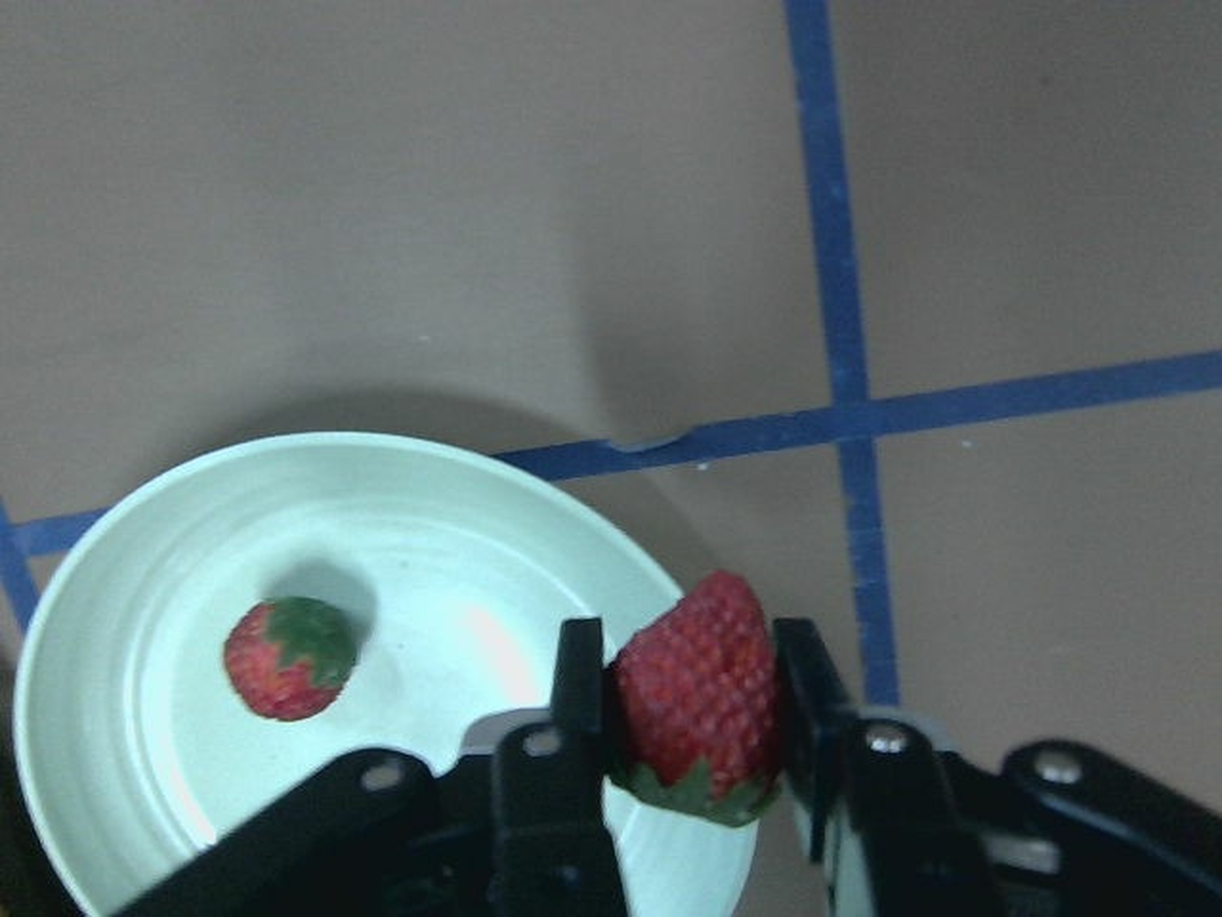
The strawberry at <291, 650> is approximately 1.2 in in width.
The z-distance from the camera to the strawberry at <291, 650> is 8.7 in.
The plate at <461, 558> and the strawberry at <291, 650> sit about 1.9 in from each other.
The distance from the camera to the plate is 9.3 in.
